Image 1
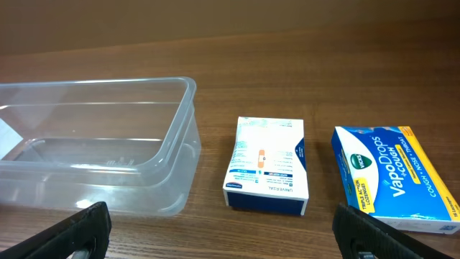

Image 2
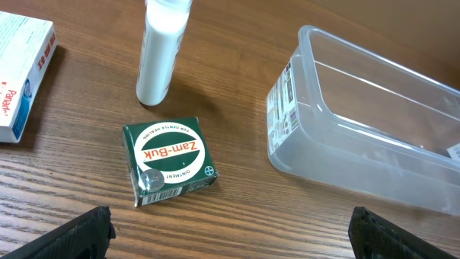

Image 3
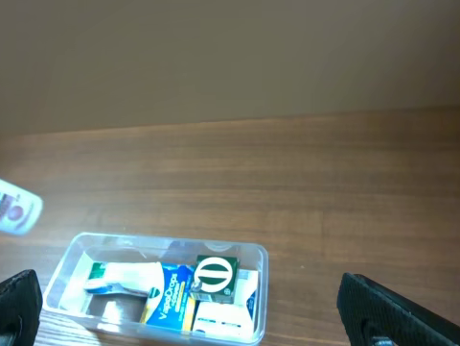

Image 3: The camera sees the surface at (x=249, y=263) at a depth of 47.2 centimetres.
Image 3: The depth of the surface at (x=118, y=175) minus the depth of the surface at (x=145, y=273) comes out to 22.9 centimetres.
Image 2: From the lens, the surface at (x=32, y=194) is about 17.0 centimetres away.
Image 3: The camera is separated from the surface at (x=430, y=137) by 68.8 centimetres.
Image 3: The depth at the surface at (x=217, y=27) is 63.8 centimetres.
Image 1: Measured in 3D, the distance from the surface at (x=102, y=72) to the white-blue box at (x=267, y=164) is 46.9 centimetres.
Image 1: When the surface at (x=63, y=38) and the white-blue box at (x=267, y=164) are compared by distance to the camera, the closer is the white-blue box at (x=267, y=164).
